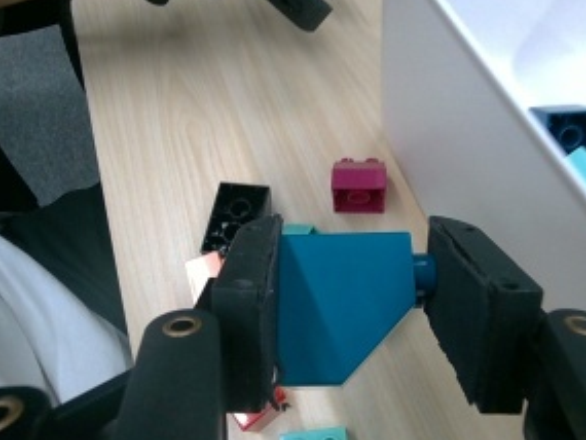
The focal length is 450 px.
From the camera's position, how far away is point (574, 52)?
0.299m

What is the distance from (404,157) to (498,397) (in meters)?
0.203

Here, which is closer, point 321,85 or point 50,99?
point 321,85

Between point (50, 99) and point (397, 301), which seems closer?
point (397, 301)

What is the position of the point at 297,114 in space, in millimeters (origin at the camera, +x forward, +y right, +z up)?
(324, 3, 77)

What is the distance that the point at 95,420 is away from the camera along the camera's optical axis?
0.065 meters

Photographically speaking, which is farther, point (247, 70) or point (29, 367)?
point (247, 70)

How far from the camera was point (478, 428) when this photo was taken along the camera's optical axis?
0.713 ft

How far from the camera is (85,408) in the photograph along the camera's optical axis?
0.064m

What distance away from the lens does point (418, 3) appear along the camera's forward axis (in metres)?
0.163

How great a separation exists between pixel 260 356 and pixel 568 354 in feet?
0.153

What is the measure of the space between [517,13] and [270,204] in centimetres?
19.5

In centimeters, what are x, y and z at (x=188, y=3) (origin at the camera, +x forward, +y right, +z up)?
(39.7, -9.2, 19.1)

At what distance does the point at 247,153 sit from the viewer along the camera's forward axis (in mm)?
313

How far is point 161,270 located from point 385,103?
170mm

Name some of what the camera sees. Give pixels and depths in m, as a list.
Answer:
- teal block (340, 307): 0.096 m
- dark blue block (568, 126): 0.252 m

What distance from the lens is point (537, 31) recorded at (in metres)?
0.290

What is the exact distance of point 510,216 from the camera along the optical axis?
15.5 centimetres
